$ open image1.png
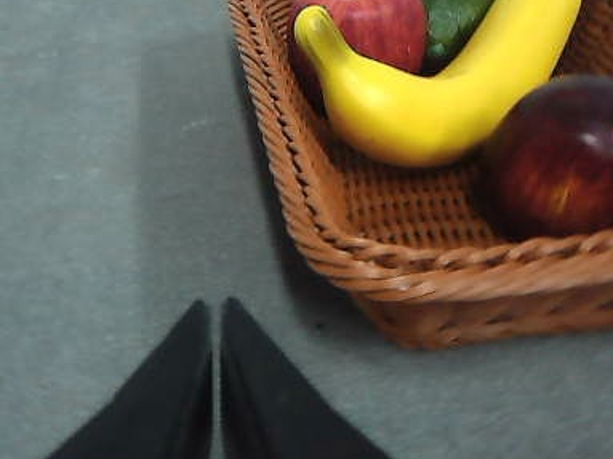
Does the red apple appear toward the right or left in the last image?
right
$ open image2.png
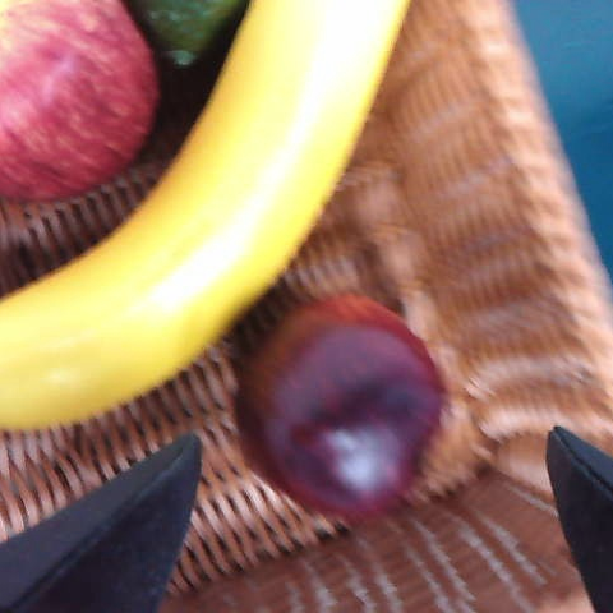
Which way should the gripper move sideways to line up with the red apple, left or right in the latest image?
left
